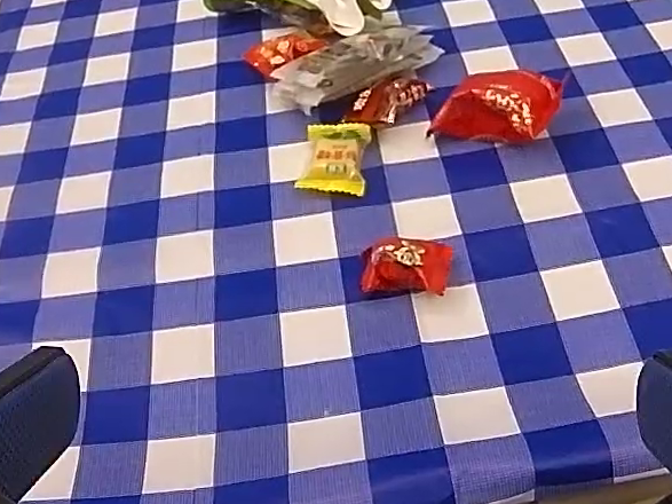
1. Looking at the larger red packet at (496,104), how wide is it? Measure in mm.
Looks like 34 millimeters.
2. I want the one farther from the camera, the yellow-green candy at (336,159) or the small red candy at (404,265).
The yellow-green candy is more distant.
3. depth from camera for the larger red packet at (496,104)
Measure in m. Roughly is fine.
0.40 meters, roughly.
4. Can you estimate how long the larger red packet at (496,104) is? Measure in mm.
I make the larger red packet at (496,104) about 56 millimeters.
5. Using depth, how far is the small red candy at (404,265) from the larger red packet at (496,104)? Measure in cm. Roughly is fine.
They're about 10 centimeters apart.
